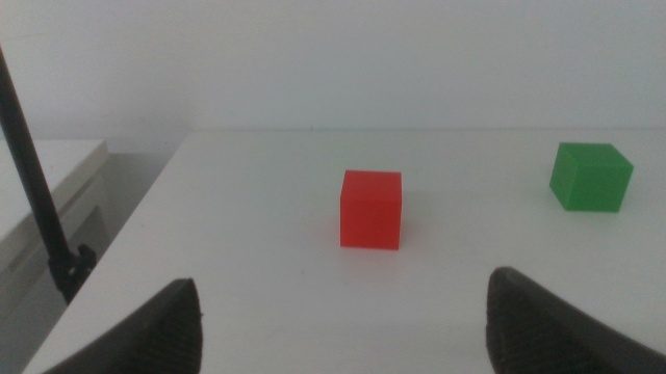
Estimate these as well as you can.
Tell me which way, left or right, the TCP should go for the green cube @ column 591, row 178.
Right
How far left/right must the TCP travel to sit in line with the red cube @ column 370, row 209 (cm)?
Right by 2.9 cm
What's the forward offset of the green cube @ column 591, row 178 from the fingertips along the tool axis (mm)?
About 326 mm
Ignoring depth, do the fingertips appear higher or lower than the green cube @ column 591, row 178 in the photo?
Lower
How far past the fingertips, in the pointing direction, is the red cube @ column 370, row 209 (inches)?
About 10.5 in
